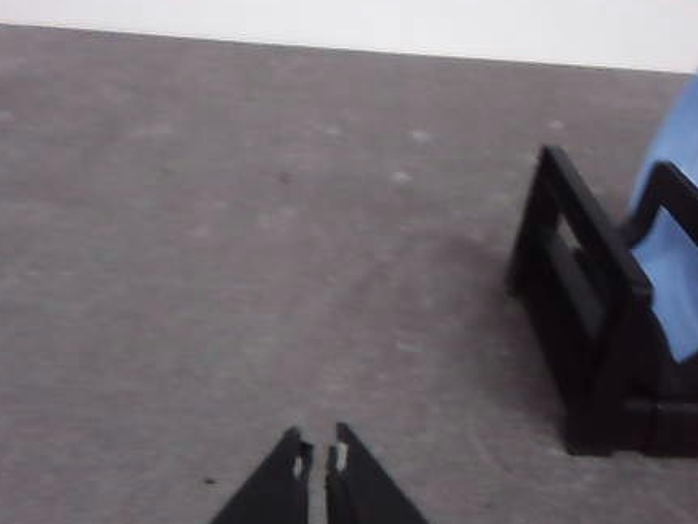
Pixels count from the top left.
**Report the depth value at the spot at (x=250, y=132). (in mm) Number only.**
529

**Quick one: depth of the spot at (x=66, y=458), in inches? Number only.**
10.5

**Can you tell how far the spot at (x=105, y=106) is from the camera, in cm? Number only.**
54.8

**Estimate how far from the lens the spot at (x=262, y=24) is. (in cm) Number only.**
69.6

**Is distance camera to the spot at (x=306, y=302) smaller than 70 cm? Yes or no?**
Yes.

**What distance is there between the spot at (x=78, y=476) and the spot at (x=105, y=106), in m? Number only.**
0.359

